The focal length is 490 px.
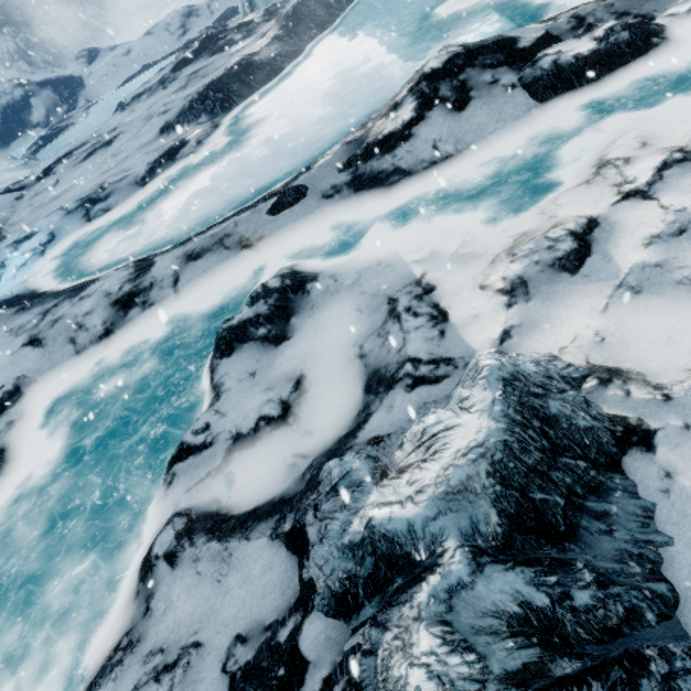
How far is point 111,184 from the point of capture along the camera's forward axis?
52.3 feet

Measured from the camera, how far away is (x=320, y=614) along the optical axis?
3.06 m

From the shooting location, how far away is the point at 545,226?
17.5ft

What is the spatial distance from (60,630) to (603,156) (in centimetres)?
790

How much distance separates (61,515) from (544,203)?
7106mm

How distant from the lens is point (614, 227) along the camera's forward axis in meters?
4.79

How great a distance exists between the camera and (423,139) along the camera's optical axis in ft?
25.5

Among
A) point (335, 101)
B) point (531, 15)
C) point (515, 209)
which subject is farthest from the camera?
point (335, 101)

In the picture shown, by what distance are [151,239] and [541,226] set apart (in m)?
9.76

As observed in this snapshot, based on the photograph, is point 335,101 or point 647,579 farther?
point 335,101

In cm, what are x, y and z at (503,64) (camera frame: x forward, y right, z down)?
(801, 260, -464)

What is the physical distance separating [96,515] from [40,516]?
3.32ft

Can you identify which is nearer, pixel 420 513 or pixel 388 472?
pixel 420 513

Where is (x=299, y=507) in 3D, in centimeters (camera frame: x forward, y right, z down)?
(380, -36, 126)

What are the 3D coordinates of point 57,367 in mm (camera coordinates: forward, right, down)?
(8564, -5075, 389)

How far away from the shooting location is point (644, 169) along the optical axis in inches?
197

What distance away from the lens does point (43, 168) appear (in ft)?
85.7

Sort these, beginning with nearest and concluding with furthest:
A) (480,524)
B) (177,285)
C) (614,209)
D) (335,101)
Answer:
(480,524) → (614,209) → (177,285) → (335,101)

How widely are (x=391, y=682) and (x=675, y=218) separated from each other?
4.47 metres

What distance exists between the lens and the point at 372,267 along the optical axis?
6350 mm

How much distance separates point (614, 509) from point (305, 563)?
79.5 inches

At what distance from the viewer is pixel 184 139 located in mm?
16262

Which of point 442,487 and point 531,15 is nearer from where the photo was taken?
point 442,487
